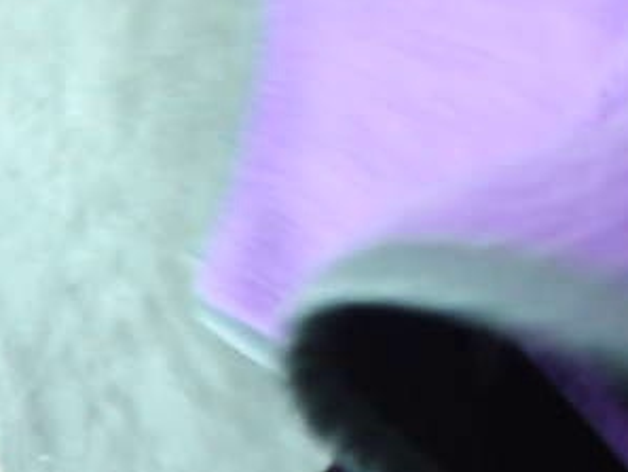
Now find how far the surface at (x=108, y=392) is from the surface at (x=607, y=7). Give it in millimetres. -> Best guess: 245 millimetres.
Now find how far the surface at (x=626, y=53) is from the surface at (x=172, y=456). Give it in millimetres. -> Best guess: 203 millimetres.
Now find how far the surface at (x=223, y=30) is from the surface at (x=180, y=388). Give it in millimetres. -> Best guess: 105 millimetres.
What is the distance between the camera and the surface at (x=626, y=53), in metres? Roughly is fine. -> I'd say 0.14 metres.
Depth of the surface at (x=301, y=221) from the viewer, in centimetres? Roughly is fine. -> Roughly 22 centimetres from the viewpoint.
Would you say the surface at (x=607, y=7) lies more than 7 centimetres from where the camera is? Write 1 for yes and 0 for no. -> 1
